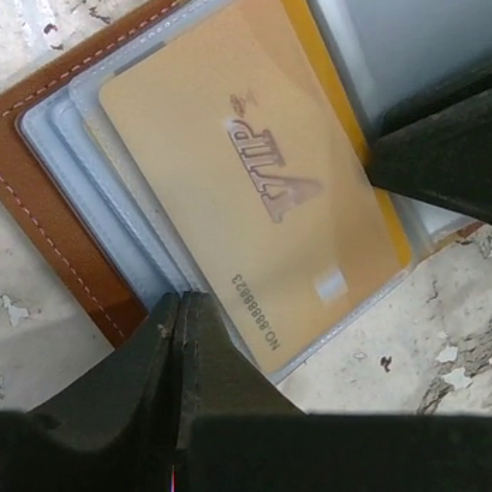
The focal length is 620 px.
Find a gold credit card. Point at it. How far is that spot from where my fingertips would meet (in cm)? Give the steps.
Where the fingertips would meet: pixel (182, 306), depth: about 14.9 cm
Gold credit card: pixel (229, 109), depth: about 14.2 cm
Ahead = object depth - fingertip depth = 14.2 - 14.9 = -0.7 cm
Right of the fingertips: about 1.1 cm
Down from the fingertips: about -4.6 cm
Distance = sqrt(ahead^2 + right^2 + down^2) = sqrt((-0.7)^2 + 1.1^2 + (-4.6)^2) = 4.8 cm
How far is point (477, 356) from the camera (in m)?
0.207
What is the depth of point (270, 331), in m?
0.158
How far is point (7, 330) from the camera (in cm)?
14.4
